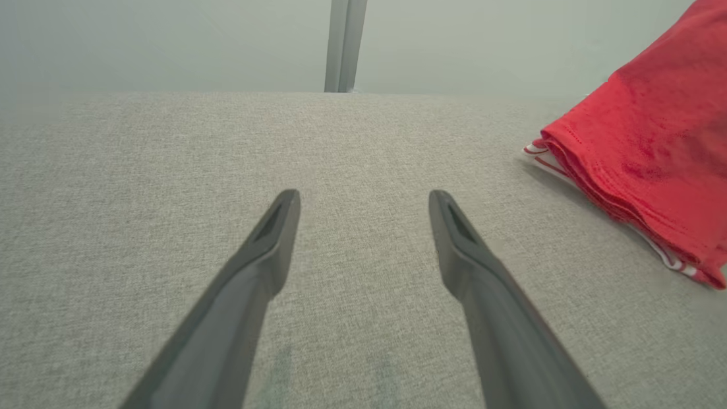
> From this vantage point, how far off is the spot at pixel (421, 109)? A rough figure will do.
366 mm
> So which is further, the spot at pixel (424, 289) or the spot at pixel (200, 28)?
The spot at pixel (200, 28)
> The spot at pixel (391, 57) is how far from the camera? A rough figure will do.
655 mm
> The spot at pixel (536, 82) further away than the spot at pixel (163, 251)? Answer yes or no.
Yes
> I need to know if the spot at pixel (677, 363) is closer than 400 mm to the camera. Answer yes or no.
Yes
